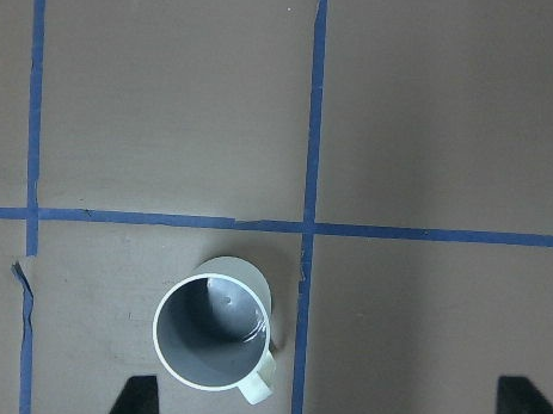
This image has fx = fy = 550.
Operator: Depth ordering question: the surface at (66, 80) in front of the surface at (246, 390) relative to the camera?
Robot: No.
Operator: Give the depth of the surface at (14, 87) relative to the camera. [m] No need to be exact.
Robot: 0.48 m.
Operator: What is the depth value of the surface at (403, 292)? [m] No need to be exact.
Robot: 0.48 m.
